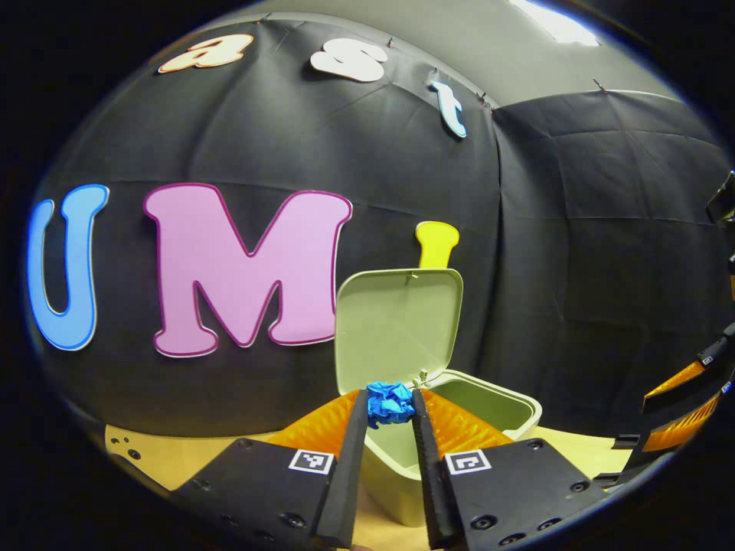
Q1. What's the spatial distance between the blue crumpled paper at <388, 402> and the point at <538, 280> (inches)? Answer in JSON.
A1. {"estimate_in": 29.7}

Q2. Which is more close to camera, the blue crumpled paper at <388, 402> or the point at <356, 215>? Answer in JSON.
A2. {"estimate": "blue crumpled paper at <388, 402>"}

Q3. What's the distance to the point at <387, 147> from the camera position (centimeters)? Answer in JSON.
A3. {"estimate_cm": 40.4}

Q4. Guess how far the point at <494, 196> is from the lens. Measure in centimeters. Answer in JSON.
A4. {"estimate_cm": 63.6}

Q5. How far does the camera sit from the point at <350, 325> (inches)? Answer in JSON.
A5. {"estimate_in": 9.9}

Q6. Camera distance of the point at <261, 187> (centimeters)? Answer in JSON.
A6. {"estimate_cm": 29.5}

